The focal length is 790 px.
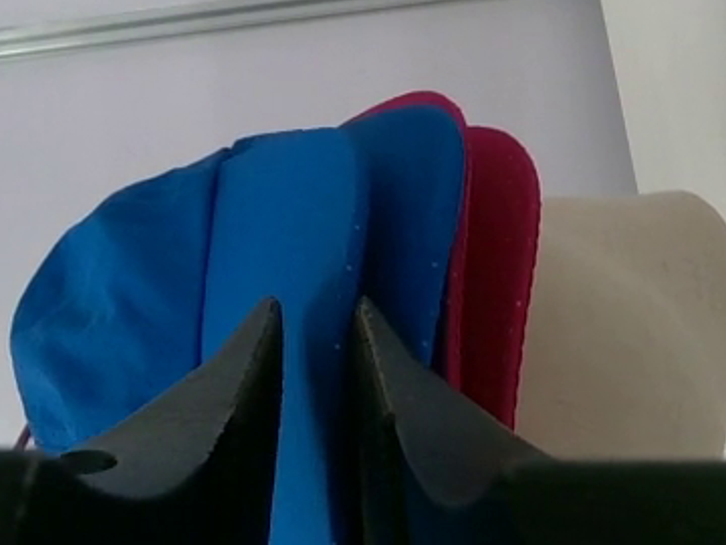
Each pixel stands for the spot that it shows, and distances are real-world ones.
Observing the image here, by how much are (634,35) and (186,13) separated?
489 mm

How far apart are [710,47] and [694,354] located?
51.6 cm

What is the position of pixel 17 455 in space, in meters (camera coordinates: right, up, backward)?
(-0.016, -0.008, -0.036)

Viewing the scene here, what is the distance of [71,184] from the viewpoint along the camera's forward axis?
874mm

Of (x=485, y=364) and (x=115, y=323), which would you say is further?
(x=115, y=323)

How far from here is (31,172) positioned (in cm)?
86.9

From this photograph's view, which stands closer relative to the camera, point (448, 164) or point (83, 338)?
point (448, 164)

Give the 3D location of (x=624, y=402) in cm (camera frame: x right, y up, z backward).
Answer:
(7.2, -3.6, -22.5)

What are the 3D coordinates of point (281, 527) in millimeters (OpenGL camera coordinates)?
(-17, -53, -167)

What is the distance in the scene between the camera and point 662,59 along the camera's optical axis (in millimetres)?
761

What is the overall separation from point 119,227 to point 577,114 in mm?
771

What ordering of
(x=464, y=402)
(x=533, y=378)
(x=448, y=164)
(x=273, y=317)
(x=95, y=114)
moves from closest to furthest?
1. (x=464, y=402)
2. (x=273, y=317)
3. (x=448, y=164)
4. (x=533, y=378)
5. (x=95, y=114)

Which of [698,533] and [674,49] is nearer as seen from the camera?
[698,533]

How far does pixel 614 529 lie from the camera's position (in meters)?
0.034

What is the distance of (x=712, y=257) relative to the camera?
0.272m

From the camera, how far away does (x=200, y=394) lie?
96mm

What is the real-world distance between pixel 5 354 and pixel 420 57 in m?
0.580

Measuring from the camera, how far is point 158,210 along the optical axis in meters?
0.246

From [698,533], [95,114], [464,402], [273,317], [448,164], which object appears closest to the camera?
[698,533]

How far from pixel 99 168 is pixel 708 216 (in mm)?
734

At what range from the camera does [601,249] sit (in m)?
0.253

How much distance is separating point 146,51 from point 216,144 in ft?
0.447

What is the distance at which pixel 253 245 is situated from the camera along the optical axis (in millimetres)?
200
